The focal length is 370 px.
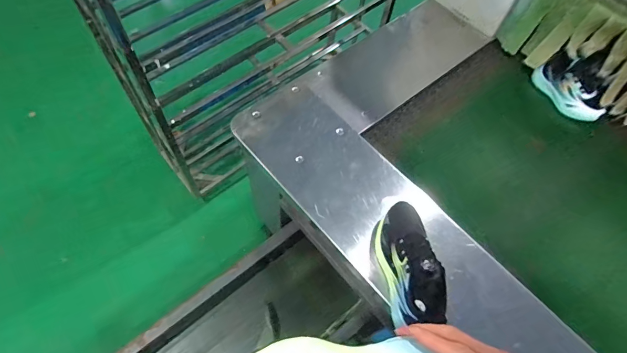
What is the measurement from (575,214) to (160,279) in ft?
5.475

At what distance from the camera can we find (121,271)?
5.462ft

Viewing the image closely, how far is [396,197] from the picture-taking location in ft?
2.730

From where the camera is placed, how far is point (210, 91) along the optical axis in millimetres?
1533

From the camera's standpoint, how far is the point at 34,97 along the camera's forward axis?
169.9 centimetres

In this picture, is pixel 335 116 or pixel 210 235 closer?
pixel 335 116

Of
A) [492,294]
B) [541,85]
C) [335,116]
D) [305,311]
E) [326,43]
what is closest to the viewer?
[492,294]

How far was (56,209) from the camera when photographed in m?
1.589

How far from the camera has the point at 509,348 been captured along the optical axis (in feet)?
2.372

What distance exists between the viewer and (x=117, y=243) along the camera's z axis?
65.38 inches

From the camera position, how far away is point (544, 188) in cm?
122.7

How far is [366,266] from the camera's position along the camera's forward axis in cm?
75.9

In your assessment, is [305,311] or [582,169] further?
[305,311]

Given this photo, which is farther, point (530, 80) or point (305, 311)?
point (305, 311)

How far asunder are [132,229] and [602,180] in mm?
1799

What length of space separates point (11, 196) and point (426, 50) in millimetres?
1772

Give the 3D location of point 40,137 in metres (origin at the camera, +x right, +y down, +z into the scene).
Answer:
(-1.286, -0.184, 1.652)

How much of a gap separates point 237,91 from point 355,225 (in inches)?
35.36

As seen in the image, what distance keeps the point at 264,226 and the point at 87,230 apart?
33.51 inches

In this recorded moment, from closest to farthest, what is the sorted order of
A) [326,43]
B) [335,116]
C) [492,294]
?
[492,294] → [335,116] → [326,43]

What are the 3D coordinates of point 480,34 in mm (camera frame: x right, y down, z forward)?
(488, -417, 1127)

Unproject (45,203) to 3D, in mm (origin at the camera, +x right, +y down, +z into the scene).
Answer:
(-1203, 121, 1574)

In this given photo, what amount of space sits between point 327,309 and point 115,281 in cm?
102.7
